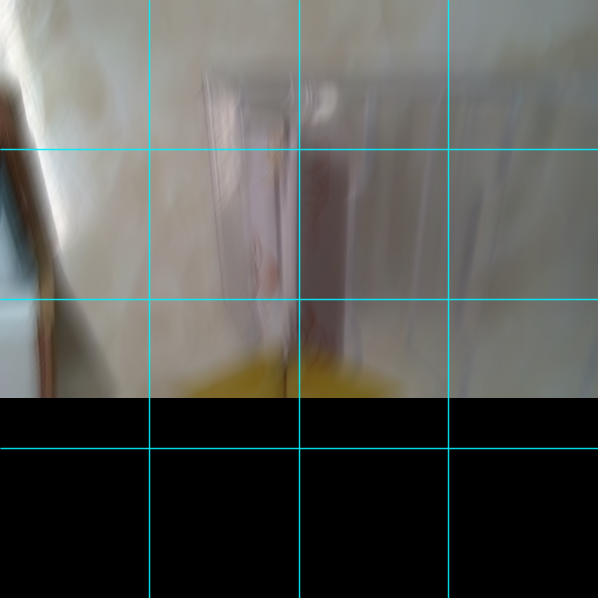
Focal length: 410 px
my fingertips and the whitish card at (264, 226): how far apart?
Straight-line range from the fingertips to the whitish card at (264, 226): 5.9 cm.

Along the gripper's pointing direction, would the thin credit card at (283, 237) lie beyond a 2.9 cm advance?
Yes

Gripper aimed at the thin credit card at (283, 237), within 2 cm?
Yes

